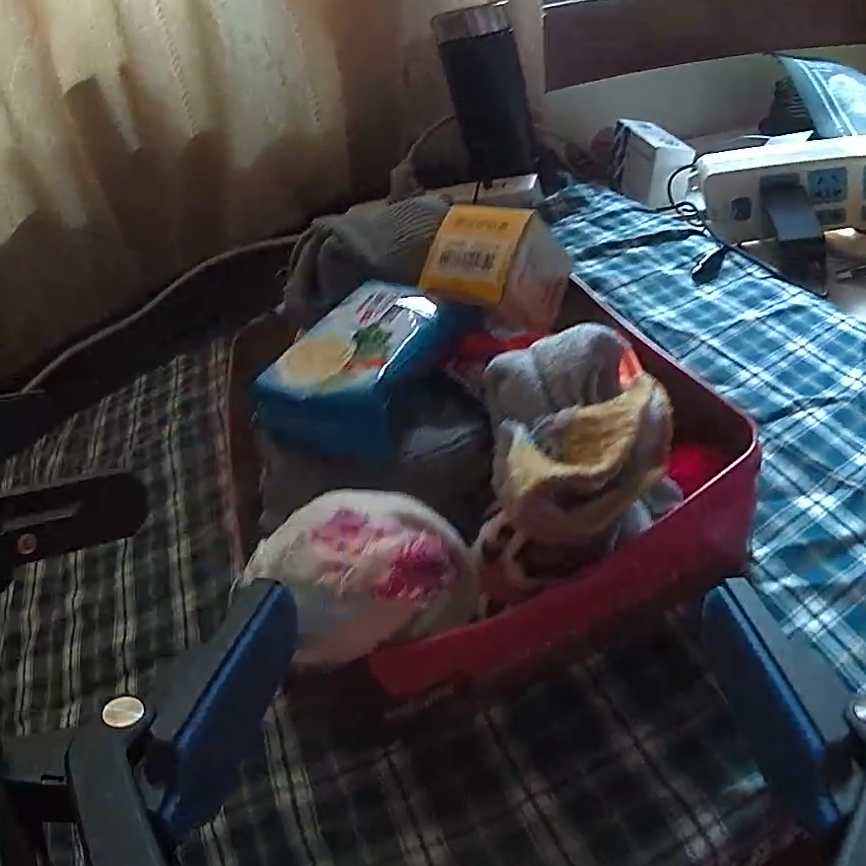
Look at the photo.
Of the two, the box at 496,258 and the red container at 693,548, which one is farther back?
Probably the box.

